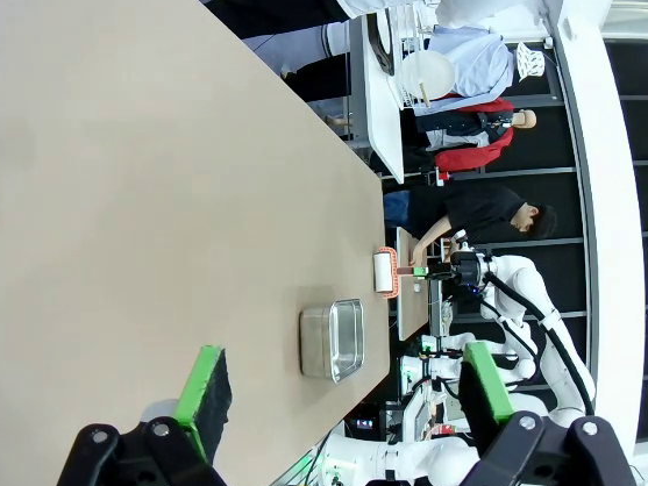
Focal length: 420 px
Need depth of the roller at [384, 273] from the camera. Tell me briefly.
111.4 cm or so.

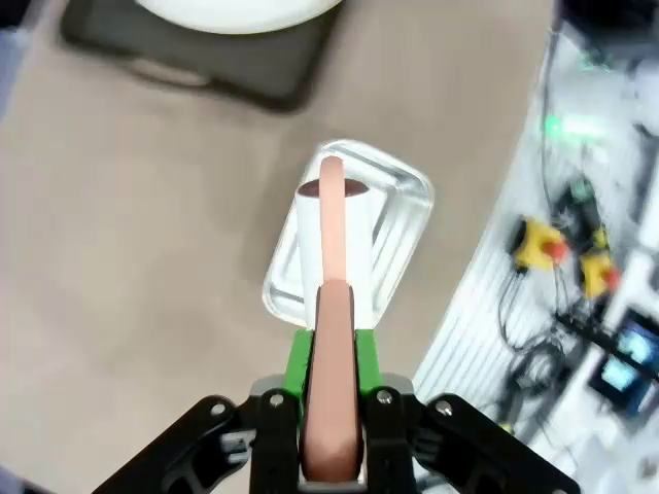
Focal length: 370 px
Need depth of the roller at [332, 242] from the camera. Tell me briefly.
17.8 cm or so.

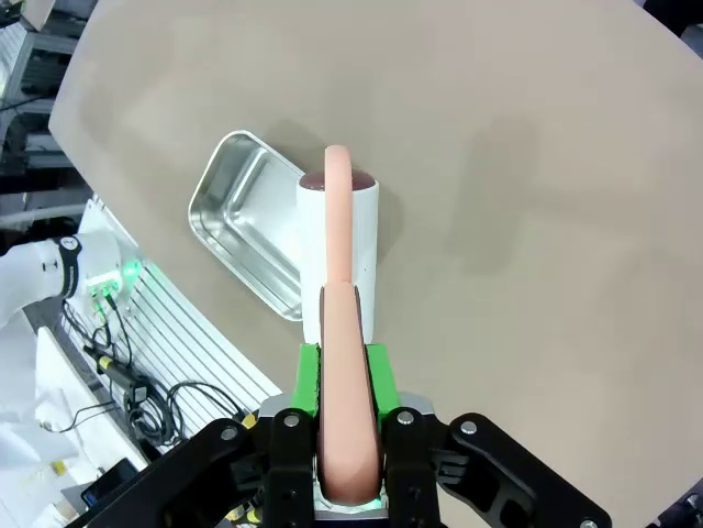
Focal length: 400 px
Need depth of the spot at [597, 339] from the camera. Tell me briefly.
33.5 cm or so.

